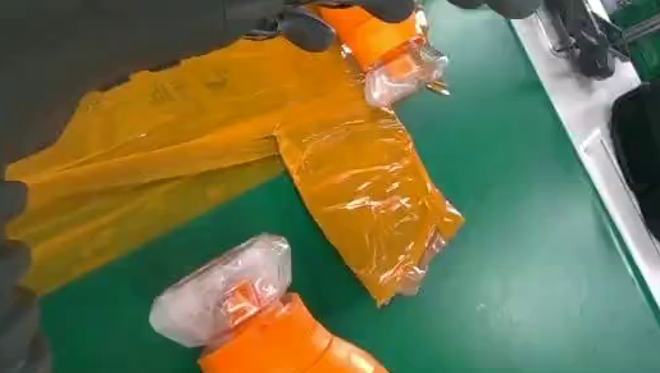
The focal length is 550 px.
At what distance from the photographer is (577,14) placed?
2.343ft

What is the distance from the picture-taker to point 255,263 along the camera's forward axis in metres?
0.24

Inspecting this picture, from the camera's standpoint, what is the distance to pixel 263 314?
0.782 ft

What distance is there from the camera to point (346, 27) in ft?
1.20

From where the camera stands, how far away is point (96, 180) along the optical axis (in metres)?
0.26
